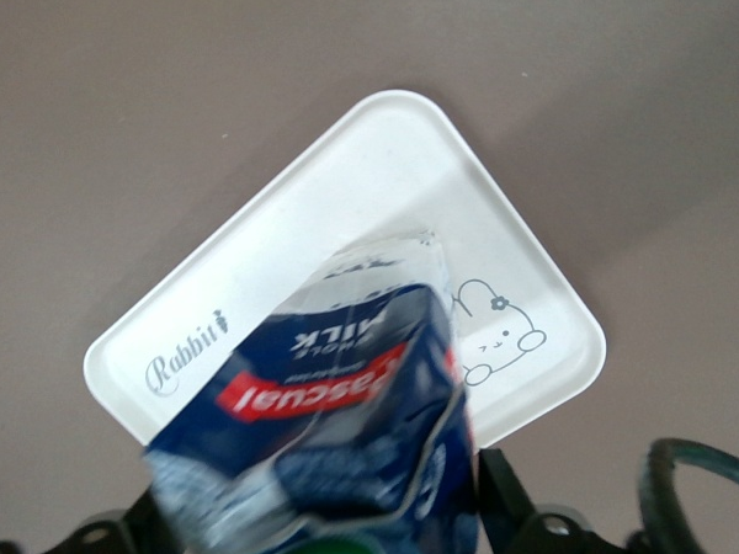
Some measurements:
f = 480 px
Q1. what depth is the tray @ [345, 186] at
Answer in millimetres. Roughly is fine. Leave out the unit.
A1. 279

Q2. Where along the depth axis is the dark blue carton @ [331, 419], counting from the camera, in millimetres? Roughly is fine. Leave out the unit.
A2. 107

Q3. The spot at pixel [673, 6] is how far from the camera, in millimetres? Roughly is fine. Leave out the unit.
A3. 237

